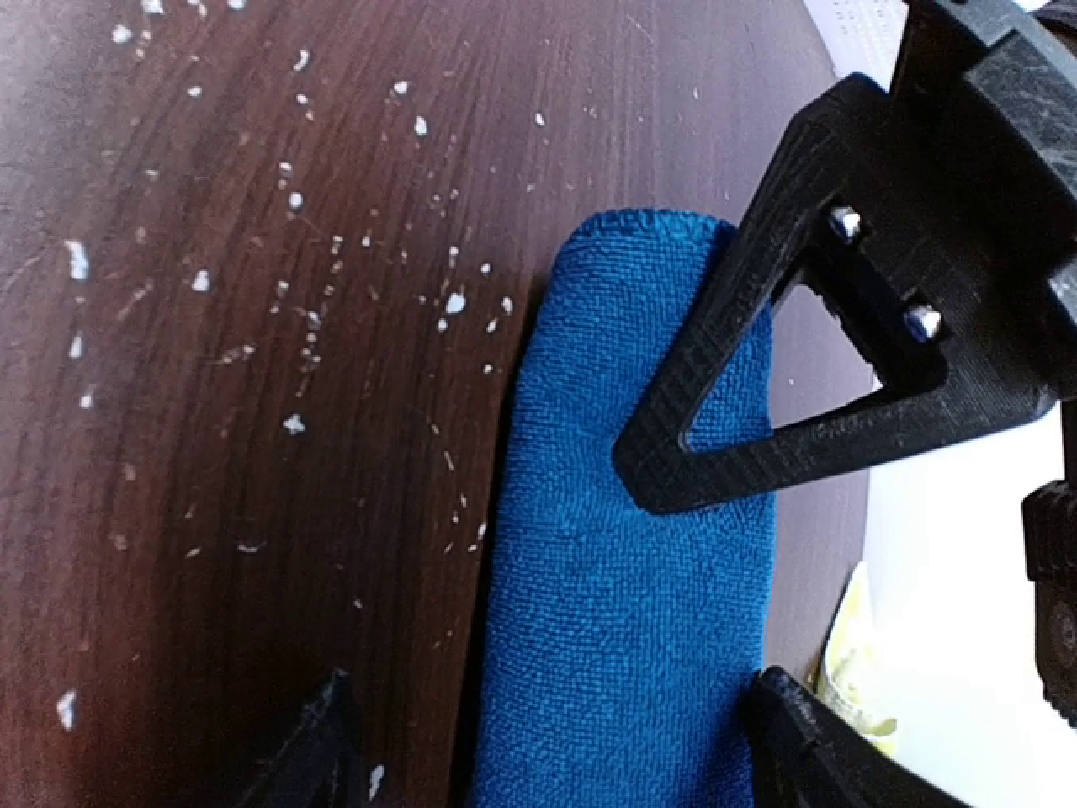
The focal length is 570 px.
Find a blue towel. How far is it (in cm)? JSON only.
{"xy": [630, 613], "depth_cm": 10.0}
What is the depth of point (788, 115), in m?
0.341
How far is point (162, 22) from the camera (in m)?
0.068
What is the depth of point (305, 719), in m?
0.072
